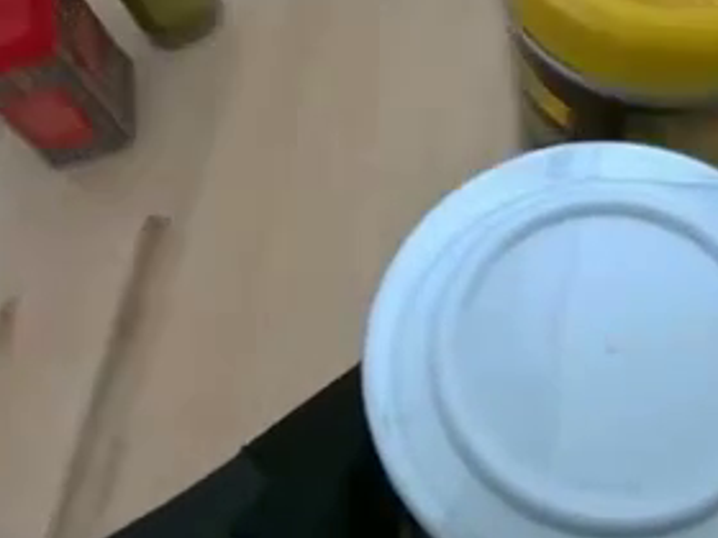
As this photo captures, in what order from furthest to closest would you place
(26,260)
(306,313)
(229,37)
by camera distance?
(229,37) > (26,260) > (306,313)

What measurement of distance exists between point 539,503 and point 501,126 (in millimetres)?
344

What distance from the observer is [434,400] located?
0.234 feet

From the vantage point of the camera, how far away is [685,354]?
0.219 feet

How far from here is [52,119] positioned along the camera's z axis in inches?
15.62

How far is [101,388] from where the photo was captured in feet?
1.251

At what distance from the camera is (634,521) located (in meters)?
0.063

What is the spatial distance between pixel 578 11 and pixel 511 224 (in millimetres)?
44

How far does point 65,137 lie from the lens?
41.0cm

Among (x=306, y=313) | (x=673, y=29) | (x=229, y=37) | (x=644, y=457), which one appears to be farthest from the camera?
(x=229, y=37)

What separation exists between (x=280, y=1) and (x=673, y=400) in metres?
0.420

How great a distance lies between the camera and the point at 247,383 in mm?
368

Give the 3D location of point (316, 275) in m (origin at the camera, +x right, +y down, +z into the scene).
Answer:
(-0.017, 0.003, 0.381)

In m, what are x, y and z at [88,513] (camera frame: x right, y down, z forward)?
(-0.106, 0.098, 0.360)

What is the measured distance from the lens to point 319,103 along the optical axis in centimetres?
41.9

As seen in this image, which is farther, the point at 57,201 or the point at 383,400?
the point at 57,201

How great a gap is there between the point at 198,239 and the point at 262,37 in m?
0.117

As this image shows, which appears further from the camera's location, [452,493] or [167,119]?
[167,119]

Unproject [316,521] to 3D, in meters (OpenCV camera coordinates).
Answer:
(-0.003, 0.019, 0.066)

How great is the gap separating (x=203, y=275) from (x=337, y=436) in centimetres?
32.0

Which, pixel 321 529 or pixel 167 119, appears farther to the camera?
pixel 167 119

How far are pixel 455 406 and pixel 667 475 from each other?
0.71 inches

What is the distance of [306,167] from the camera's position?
15.98 inches
